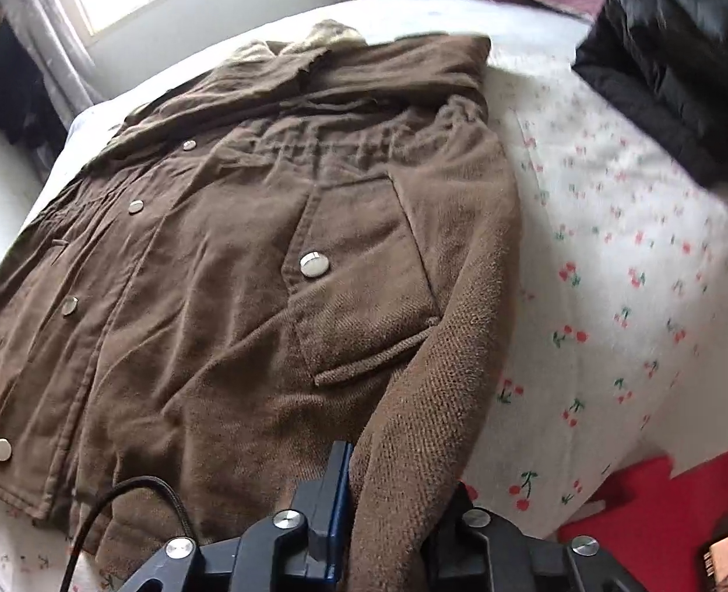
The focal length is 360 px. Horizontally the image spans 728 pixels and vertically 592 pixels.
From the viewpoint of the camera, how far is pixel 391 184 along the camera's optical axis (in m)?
0.226

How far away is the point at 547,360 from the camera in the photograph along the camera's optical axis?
0.151 metres

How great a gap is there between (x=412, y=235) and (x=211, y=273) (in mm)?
113

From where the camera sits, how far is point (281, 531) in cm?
6.9

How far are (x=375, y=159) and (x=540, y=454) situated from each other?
0.221m

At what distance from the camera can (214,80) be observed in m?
0.422

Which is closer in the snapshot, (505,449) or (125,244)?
(505,449)

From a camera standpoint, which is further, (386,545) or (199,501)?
(199,501)

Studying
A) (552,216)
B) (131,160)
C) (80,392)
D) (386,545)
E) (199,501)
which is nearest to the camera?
(386,545)

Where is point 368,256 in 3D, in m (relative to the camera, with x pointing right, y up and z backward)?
(0.002, 0.020, -0.183)

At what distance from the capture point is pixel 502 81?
0.358m

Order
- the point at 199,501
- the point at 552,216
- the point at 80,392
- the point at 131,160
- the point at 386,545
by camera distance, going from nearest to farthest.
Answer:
1. the point at 386,545
2. the point at 199,501
3. the point at 80,392
4. the point at 552,216
5. the point at 131,160

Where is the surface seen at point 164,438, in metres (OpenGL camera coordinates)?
(-0.093, -0.061, -0.137)

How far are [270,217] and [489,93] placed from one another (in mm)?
286

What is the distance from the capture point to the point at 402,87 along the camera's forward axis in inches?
11.84

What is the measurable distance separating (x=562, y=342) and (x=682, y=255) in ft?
0.456

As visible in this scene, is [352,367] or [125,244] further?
[125,244]

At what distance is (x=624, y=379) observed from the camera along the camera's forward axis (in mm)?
142

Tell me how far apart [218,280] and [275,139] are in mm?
167

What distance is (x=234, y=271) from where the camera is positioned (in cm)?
19.1

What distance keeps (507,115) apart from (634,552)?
1.453 ft

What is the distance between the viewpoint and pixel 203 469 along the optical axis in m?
0.126

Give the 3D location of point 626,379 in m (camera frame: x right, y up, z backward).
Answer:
(0.131, -0.036, -0.142)
